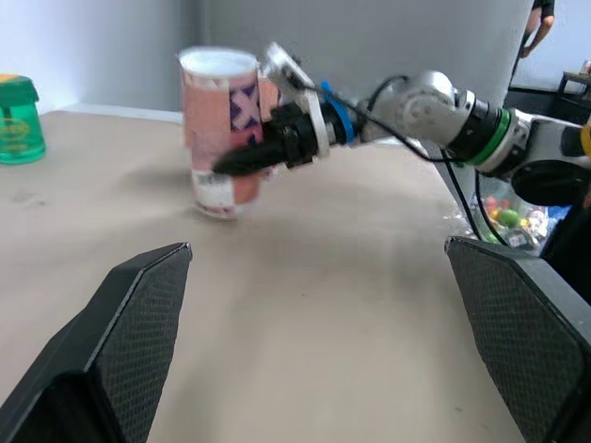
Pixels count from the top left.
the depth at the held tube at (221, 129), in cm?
34.9
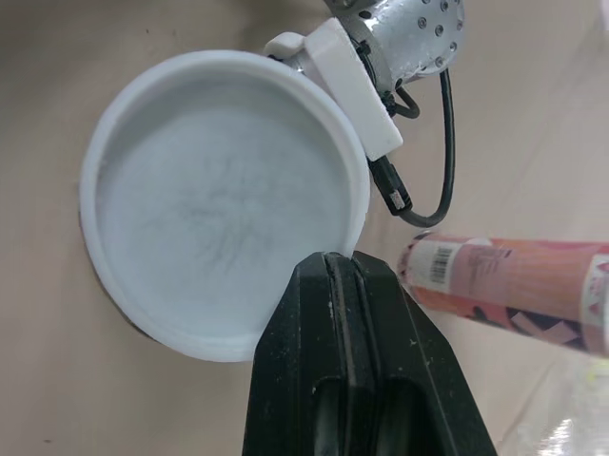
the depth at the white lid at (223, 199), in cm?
11.0
